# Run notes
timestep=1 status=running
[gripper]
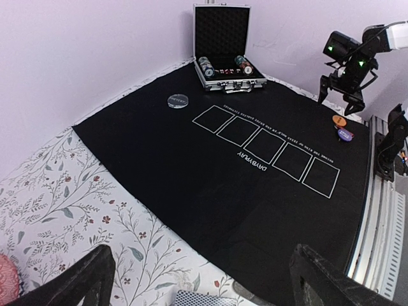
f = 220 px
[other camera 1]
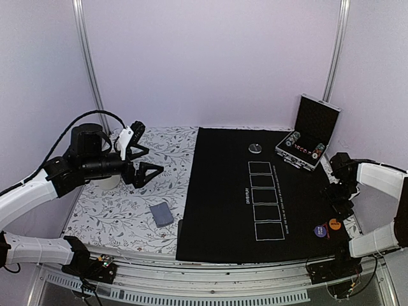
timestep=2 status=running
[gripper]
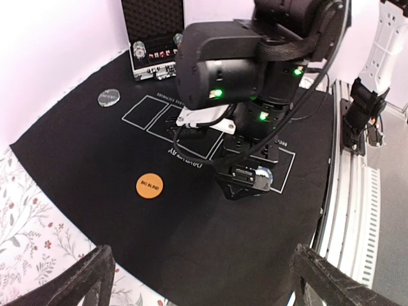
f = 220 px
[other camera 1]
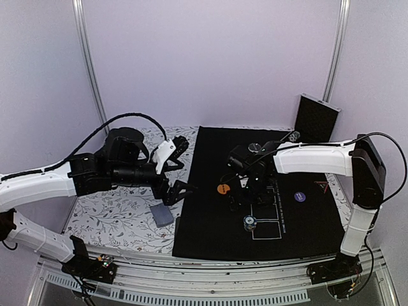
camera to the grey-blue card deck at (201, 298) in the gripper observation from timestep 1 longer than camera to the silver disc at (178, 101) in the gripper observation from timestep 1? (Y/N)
N
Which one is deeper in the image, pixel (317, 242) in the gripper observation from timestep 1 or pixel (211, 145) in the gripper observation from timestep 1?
Pixel (211, 145) in the gripper observation from timestep 1
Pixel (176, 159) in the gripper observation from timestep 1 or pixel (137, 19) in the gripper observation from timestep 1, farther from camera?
Pixel (137, 19) in the gripper observation from timestep 1
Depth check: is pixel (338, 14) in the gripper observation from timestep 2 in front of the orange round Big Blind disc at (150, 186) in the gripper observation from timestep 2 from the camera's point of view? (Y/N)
Y
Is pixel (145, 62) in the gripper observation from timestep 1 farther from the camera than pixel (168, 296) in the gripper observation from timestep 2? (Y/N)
Y
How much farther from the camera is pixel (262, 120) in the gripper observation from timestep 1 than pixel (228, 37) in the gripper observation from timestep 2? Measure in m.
0.428 m
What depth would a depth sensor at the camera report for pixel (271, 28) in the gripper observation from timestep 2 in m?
0.158 m
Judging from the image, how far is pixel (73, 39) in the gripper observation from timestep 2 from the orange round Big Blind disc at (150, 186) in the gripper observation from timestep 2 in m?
0.506 m
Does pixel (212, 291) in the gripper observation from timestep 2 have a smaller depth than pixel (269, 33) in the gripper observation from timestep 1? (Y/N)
Y
